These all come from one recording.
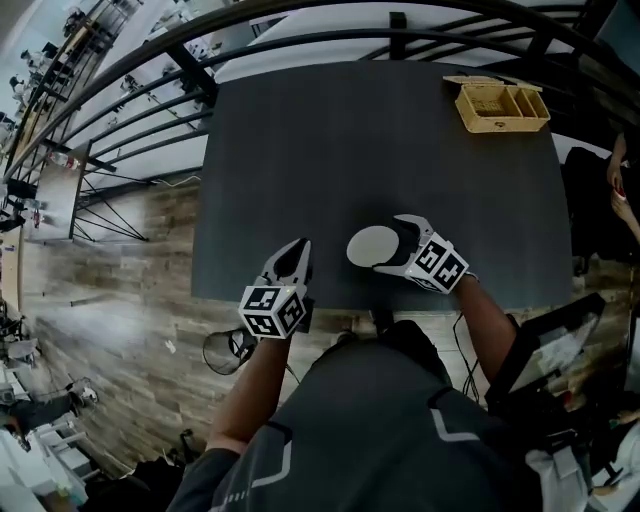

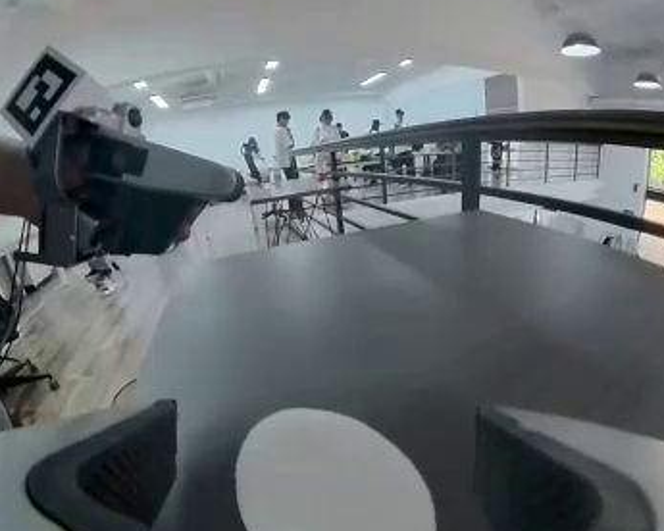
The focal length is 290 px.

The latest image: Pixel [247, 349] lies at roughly 305 mm from the camera.
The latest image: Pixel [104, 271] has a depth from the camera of 2838 mm.
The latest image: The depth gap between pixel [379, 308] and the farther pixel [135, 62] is 2102 mm.
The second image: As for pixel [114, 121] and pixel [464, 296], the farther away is pixel [464, 296].
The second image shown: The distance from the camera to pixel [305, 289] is 436 mm.
